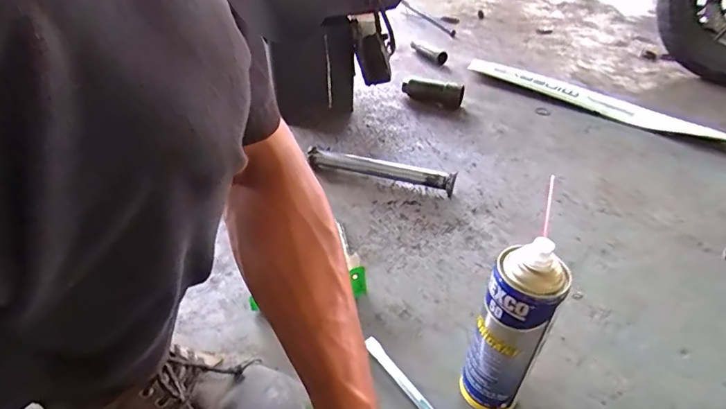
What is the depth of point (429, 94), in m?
1.053
